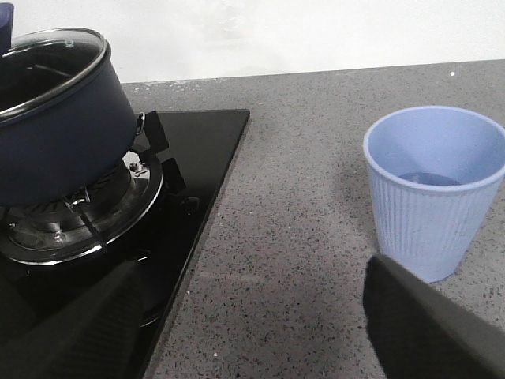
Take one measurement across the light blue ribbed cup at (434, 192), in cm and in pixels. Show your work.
True span: about 12.1 cm
Edge pixels: (434, 106), (434, 280)
Span in pixels = 280 - 106 = 174 px
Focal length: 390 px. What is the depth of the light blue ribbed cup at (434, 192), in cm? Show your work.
Distance from the camera = focal length * true span / span in pixels = 390 * 12.1 / 174 = 27.1 cm
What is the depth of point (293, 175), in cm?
39.9
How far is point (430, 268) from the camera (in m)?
0.267
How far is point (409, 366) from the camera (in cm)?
8.9
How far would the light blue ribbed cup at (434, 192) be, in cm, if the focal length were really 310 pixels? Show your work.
Distance from the camera = focal length * true span / span in pixels = 310 * 12.1 / 174 = 21.6 cm
